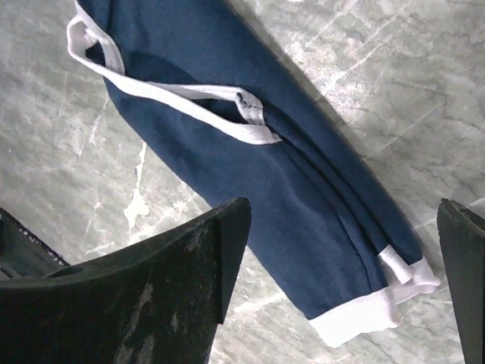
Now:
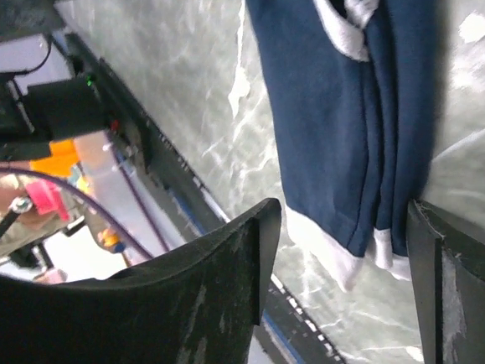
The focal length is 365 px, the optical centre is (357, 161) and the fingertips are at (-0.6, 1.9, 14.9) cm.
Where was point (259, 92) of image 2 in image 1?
[160, 214]
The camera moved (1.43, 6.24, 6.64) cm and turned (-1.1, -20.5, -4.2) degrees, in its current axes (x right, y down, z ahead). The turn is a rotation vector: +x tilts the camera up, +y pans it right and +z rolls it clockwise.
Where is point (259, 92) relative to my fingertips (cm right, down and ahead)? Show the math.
Match in image 1: (160, 214)
Lens distortion: small
Without the rotation = (160, 214) rotated by (1.1, 20.5, 4.2) degrees = (304, 193)
Shift in y = 193 - 92 = 101 px
Pixels from centre = 193 - 161 = 32 px
Depth = (focal length · move down - pixels from centre · move ahead) / shift = (365 · 6.24 - 32 · 6.64) / 101 = (2277.6 - 212.48) / 101 = 2065.12 / 101 = 20.4 cm
Right of the camera = (x - centre x) · depth / focal length = (259 - 357) · 20.4 / 365 = -5.5 cm
Down from the camera = (y - centre y) · depth / focal length = (92 - 161) · 20.4 / 365 = -3.9 cm
Offset = (right, down, depth) - fingertips = (-5.5, -3.9, 20.4) - (-0.6, 1.9, 14.9) = (-4.9, -5.8, 5.5) cm
Between the fingers? no
